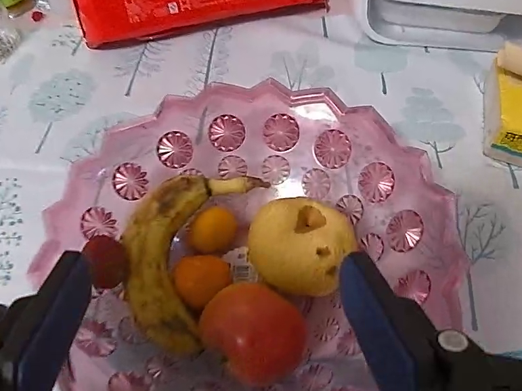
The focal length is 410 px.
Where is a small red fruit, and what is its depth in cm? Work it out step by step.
Position in the image: (105, 262)
Edge pixels: (97, 235), (116, 286)
Apparent size = √((116 − 97)² + (286 − 235)²) = 54 px
True size ≈ 3.5 cm
Distance = focal length × true size / apparent size = 410 × 3.5 / 54 = 26.6 cm
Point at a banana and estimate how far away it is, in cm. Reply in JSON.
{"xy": [156, 256], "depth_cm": 26.5}
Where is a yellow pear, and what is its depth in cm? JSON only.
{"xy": [300, 245], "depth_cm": 24.0}
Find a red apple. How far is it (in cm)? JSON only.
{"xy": [253, 333], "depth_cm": 21.1}
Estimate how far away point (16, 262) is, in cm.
32.7
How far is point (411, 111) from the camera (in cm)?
36.8
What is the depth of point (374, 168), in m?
0.283
